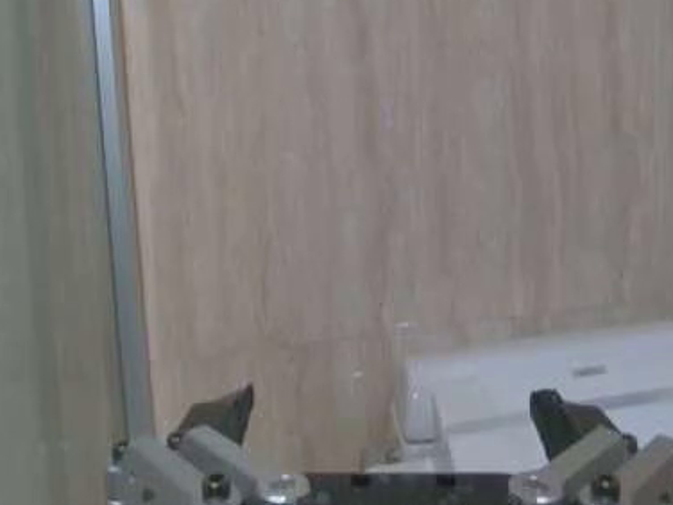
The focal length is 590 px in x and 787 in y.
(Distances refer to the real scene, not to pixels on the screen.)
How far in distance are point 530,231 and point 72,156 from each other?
680 millimetres

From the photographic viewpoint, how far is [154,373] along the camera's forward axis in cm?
90.6

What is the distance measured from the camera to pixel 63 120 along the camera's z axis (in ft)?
2.579

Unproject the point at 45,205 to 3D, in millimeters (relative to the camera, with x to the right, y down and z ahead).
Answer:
(-356, -44, 734)

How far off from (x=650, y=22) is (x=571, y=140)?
0.194 m

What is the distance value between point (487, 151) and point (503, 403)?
0.347m

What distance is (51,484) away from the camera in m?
0.729

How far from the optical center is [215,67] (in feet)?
2.869

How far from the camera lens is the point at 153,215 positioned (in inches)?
34.92

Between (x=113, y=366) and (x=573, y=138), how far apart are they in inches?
29.42

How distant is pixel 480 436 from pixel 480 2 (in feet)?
1.680

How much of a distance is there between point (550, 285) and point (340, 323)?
34.1cm

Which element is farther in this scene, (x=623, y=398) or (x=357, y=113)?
(x=357, y=113)

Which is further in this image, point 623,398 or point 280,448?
point 280,448

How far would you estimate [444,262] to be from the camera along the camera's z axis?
0.910 meters

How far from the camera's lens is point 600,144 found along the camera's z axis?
90.6 cm

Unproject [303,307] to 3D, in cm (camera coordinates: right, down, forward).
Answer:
(-5.0, 6.3, 90.5)

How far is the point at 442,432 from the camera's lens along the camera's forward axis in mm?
650

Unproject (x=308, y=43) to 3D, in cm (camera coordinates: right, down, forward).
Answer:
(-4.1, -23.7, 87.5)

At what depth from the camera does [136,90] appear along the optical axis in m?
0.875
